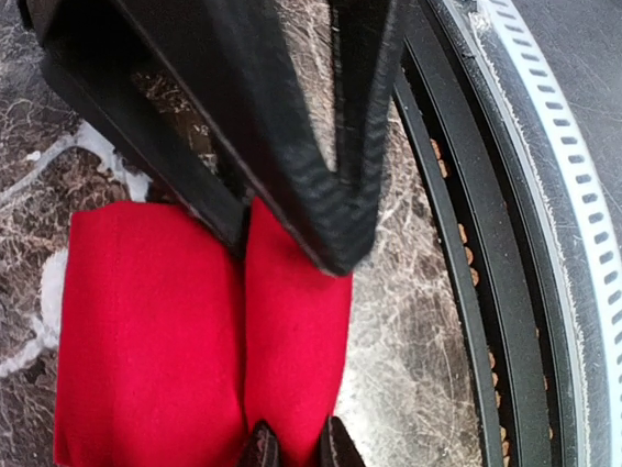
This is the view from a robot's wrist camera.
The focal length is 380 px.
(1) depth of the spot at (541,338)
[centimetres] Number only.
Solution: 14.0
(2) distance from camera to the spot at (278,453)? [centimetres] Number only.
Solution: 7.5
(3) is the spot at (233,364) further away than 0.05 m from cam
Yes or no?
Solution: yes
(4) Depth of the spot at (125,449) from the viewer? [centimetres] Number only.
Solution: 8.2
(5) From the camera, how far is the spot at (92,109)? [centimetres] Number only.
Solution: 6.9
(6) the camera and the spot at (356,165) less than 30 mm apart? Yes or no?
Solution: no
